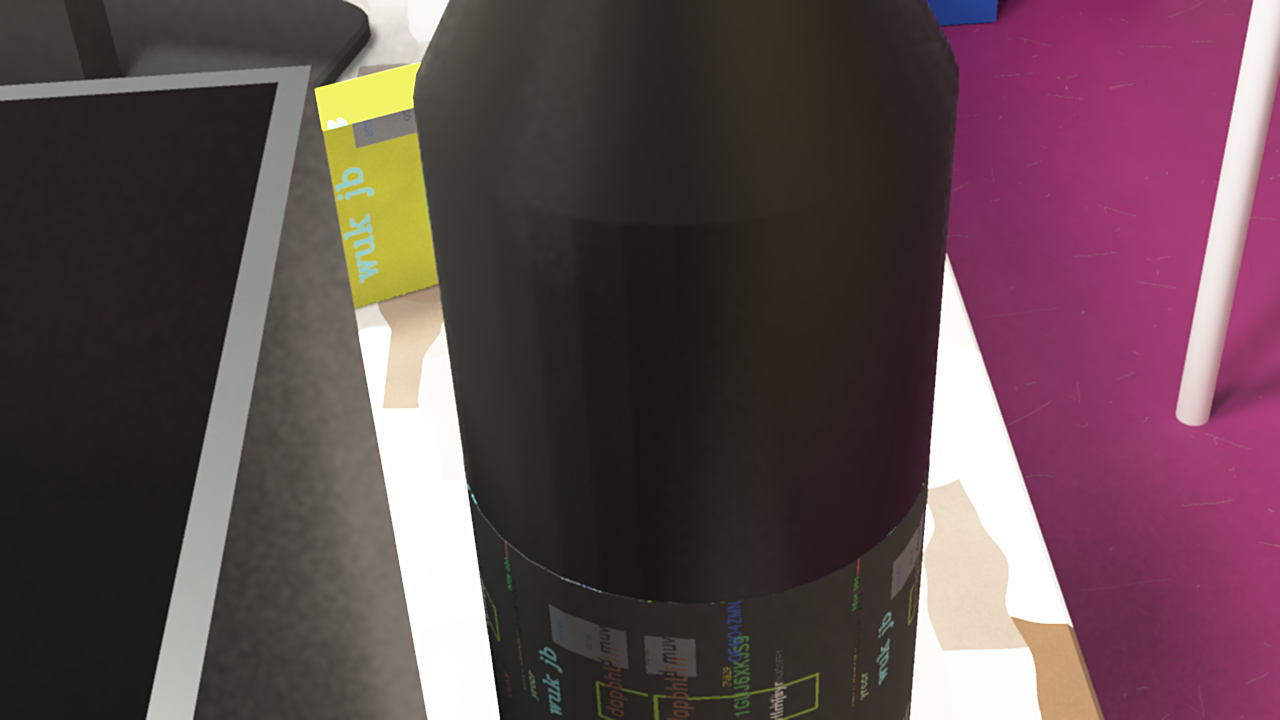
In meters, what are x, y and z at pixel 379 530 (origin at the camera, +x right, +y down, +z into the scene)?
(-0.054, 0.035, 0.365)

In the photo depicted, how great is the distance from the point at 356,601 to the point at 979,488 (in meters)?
0.269

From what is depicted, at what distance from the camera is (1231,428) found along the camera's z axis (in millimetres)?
1540

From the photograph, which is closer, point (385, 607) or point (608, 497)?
point (608, 497)

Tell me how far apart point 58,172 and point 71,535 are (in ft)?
0.300

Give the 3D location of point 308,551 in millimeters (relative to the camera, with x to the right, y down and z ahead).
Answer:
(-52, 30, 281)

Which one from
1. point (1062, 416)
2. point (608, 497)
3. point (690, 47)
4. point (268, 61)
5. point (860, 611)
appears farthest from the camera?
point (1062, 416)

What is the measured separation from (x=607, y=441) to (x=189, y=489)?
0.127m

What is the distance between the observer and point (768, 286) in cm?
26.1

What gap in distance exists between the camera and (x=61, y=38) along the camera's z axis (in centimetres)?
71.3

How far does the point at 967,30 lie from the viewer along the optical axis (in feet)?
6.950

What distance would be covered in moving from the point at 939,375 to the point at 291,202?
0.341 metres

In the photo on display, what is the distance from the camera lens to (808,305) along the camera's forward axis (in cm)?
26.6

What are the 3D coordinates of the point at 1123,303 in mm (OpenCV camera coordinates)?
(459, -54, 1686)

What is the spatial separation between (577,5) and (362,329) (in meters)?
0.385

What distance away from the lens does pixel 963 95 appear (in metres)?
2.000

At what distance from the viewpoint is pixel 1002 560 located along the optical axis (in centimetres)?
52.1

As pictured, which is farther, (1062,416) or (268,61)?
(1062,416)

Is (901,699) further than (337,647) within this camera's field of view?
Yes

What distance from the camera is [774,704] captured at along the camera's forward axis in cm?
31.9

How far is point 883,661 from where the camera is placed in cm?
33.3

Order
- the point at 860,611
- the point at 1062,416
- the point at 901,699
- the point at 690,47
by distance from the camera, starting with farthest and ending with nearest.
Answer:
the point at 1062,416 → the point at 901,699 → the point at 860,611 → the point at 690,47

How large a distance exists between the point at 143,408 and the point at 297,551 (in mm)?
100
